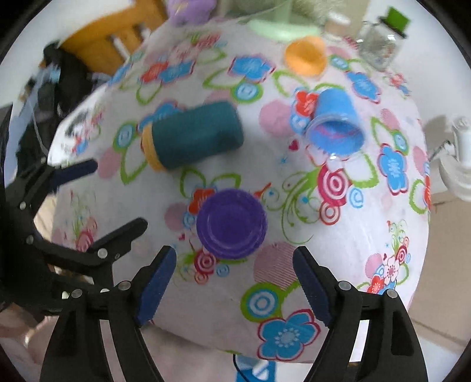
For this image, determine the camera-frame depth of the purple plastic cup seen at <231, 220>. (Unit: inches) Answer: 5.3
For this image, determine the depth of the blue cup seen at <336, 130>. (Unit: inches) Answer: 8.3
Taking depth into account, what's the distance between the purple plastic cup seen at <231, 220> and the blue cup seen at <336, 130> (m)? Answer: 0.198
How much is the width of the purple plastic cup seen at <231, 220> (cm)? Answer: 5.2
